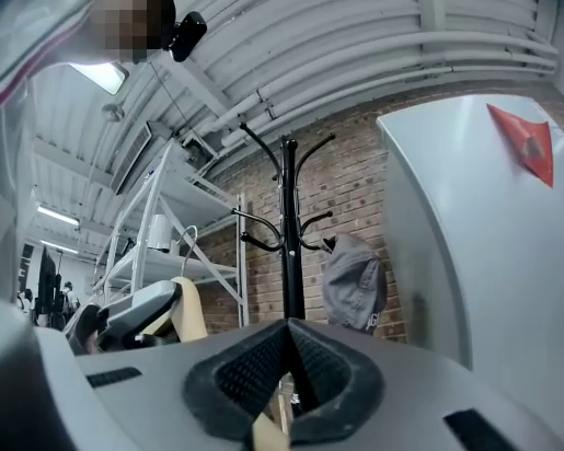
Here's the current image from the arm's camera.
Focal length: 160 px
[INFO] farther from viewpoint pixel (327,308) vs pixel (228,257): Pixel (228,257)
[INFO] pixel (311,157) camera distance: 1162 millimetres
[INFO] distance from pixel (295,217) to pixel (231,275): 759 millimetres
[INFO] depth to pixel (227,217): 1237 millimetres
[INFO] spatial distance pixel (327,308) to pixel (197,143): 1759 millimetres
